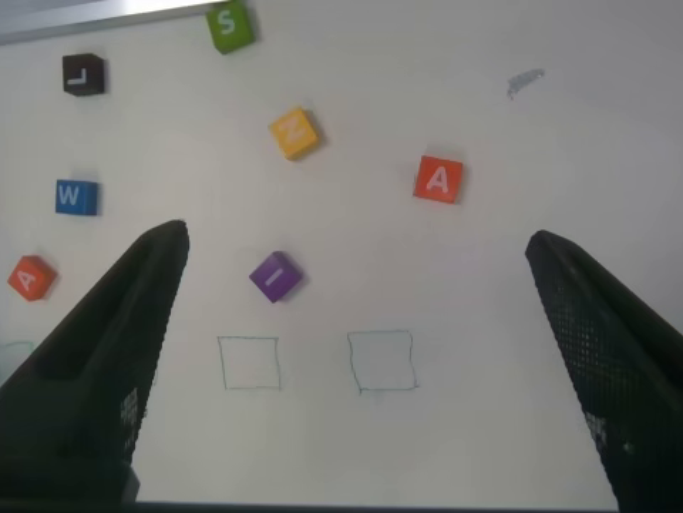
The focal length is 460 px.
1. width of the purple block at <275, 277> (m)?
roughly 0.033m
